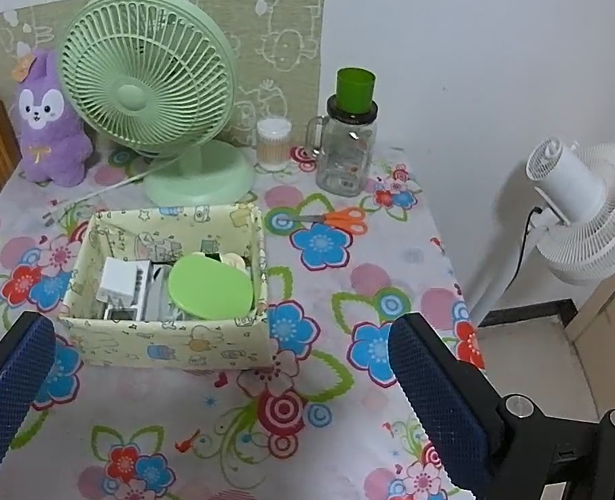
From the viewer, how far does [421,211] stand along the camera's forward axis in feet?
2.05

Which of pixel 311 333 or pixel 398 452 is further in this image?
pixel 311 333

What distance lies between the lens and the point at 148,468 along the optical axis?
13.52 inches

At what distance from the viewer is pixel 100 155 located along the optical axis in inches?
25.93

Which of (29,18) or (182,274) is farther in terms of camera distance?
(29,18)

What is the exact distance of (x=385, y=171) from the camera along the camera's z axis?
68.3cm

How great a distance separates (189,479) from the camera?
0.34 metres

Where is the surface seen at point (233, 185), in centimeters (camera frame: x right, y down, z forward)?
(-11.0, -9.5, 60.7)

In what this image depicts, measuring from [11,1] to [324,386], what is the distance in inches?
27.67

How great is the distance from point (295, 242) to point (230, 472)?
1.010 feet

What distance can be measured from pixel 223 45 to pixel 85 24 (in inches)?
6.02

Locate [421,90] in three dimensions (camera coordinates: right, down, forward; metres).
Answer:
(0.207, -0.266, 0.673)

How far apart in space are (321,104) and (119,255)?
0.41 m

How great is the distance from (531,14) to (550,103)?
203 millimetres

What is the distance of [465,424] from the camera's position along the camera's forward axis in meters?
0.08

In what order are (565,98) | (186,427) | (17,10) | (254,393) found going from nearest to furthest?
(186,427), (254,393), (17,10), (565,98)

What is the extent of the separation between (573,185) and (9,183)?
3.300 feet

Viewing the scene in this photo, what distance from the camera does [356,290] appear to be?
51.6cm

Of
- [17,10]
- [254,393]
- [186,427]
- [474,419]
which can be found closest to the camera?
[474,419]

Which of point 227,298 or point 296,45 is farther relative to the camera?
point 296,45

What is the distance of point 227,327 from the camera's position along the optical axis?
1.168ft

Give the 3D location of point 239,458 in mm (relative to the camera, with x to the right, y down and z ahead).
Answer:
(-56, 203, 365)

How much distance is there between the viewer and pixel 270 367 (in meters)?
0.44
